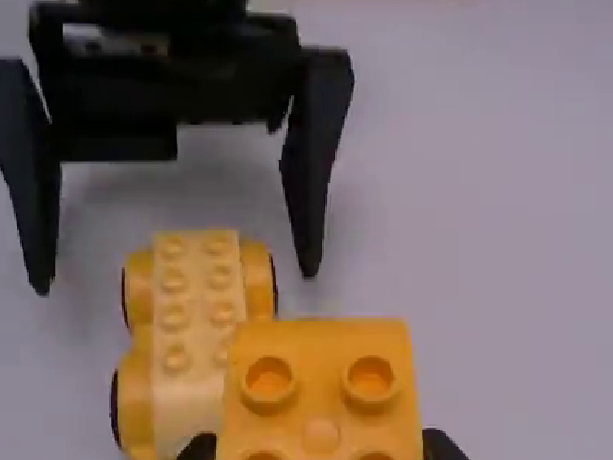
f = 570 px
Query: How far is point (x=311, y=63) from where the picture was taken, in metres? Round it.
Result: 0.22 m
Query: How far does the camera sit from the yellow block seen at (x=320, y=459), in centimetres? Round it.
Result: 8 cm
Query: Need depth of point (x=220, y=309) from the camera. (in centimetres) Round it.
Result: 20 cm
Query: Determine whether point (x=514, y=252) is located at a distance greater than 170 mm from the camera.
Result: yep
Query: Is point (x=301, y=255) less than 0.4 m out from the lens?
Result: yep
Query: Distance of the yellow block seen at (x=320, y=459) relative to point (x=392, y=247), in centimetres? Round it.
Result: 20 cm
